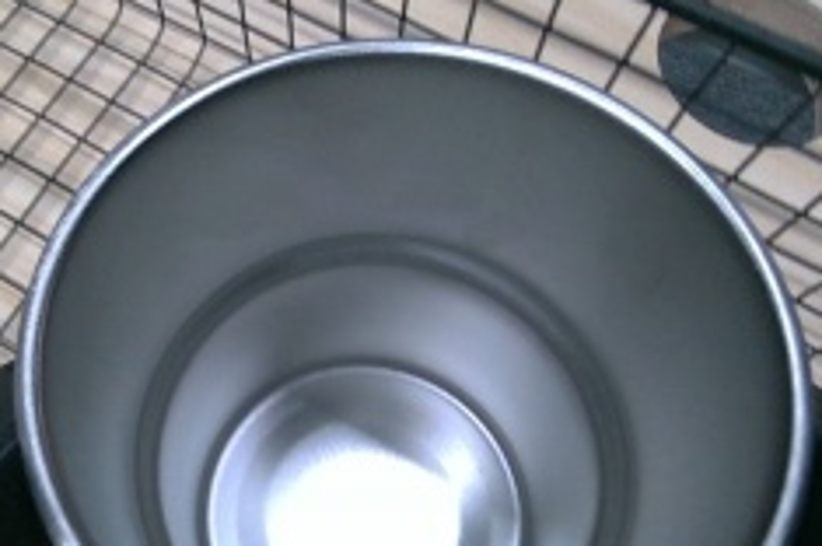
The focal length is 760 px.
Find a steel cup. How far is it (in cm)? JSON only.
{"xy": [411, 383], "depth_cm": 11.1}
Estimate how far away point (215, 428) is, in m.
0.103
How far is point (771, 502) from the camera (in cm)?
6.6
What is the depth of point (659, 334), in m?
0.081
